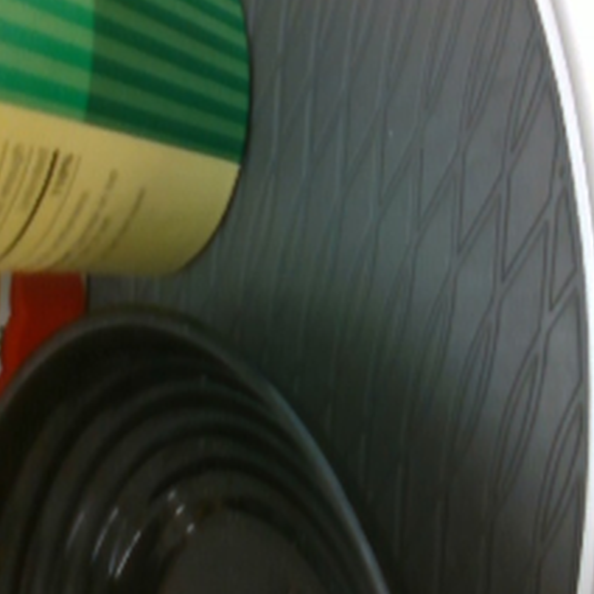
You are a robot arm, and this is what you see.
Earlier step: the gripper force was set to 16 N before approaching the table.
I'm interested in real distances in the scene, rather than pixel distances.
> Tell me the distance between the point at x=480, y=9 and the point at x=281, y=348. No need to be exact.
They're about 7 cm apart.
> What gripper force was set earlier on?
16 N
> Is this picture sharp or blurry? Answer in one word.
Blurry
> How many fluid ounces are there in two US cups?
Two US cups hold 16 US fluid ounces.
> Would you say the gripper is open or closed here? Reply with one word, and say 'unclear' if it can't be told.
Unclear
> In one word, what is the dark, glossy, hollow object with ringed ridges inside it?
Bowl
